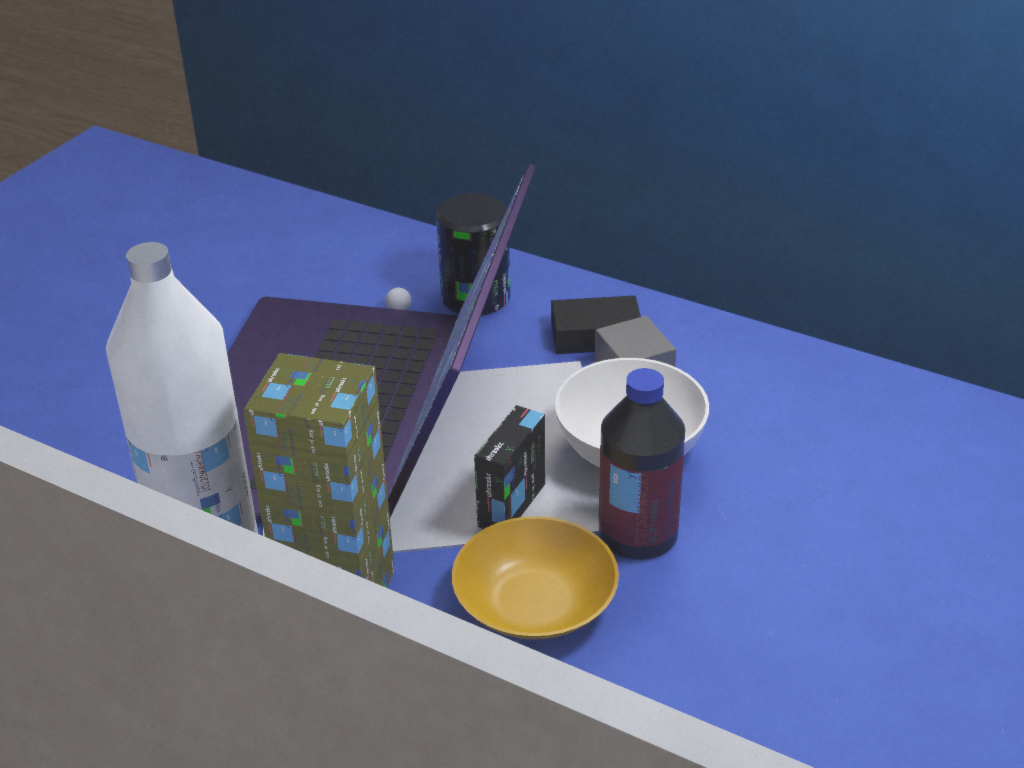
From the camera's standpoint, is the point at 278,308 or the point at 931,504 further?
the point at 278,308

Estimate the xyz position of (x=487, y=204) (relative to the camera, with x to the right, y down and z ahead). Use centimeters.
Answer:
(-2.5, -18.4, 149.5)

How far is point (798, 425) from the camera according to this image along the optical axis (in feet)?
4.519

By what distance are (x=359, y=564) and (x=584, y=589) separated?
0.195 m

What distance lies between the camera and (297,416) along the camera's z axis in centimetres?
105.3

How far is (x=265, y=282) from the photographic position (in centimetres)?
158.7

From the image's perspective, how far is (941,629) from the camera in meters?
1.171

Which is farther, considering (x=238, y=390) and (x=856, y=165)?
(x=856, y=165)

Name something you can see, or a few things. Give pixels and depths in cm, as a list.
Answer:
- box (510, 467): 122.6 cm

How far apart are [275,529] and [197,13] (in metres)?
1.045

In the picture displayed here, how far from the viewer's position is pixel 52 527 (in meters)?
0.724

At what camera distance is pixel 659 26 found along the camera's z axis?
63.05 inches

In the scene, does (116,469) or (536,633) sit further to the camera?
(116,469)

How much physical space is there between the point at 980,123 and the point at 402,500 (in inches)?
27.60

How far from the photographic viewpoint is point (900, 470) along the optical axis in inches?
52.13

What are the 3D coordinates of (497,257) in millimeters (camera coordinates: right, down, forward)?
(-12, -109, 1255)

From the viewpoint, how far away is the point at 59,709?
840 mm

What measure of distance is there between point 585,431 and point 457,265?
0.246 m
